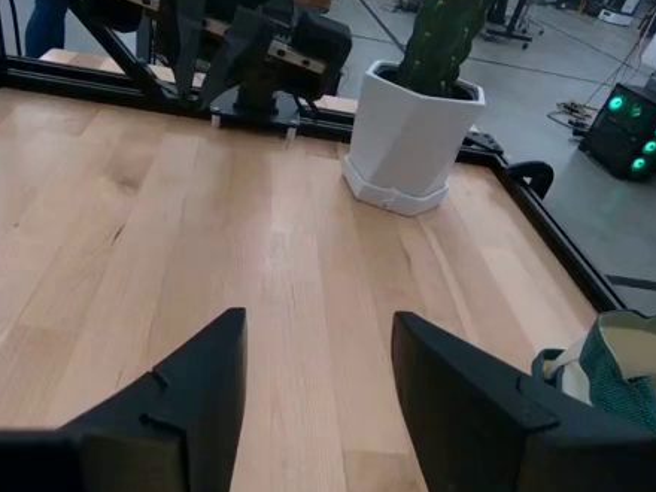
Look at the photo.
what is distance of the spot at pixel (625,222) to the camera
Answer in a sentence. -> That's 269.4 cm.
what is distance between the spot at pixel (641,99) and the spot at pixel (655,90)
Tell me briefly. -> Close to 17.1 cm.
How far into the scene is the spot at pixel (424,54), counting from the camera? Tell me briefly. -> Estimated at 51.4 cm.
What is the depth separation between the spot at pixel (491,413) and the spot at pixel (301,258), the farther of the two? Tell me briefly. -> 39.8 cm more distance.
